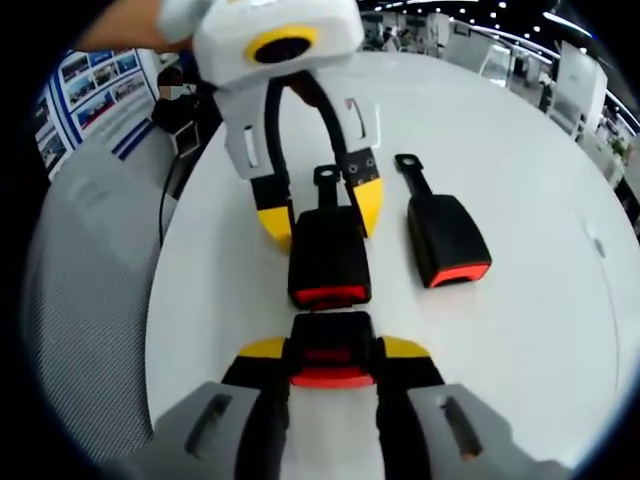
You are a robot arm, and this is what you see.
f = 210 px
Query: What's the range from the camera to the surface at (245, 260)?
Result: 173 millimetres
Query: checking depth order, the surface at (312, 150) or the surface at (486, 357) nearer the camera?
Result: the surface at (486, 357)
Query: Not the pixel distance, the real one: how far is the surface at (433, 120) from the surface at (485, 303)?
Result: 298 millimetres
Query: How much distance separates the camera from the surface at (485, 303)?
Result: 123 millimetres
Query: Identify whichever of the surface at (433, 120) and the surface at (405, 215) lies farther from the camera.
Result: the surface at (433, 120)
